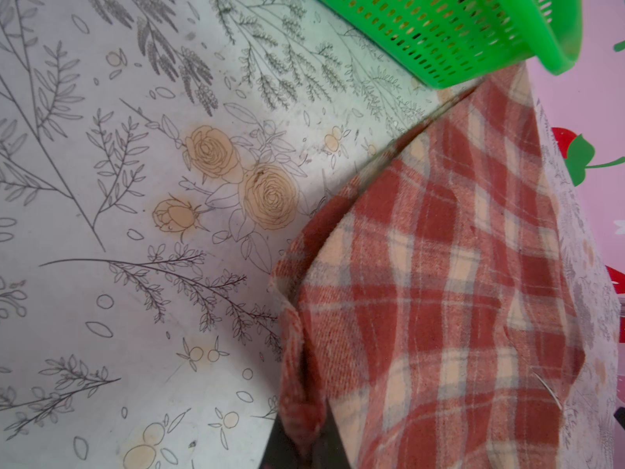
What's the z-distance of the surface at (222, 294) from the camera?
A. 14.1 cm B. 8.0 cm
A. 14.1 cm
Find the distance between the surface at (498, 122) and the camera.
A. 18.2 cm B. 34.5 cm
B. 34.5 cm
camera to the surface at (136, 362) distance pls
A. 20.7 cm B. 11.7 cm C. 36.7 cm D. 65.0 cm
B. 11.7 cm
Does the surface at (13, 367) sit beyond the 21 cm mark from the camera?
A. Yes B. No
B. No
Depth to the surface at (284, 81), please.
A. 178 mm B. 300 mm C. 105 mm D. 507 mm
A. 178 mm
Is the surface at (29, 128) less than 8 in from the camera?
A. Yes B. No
A. Yes
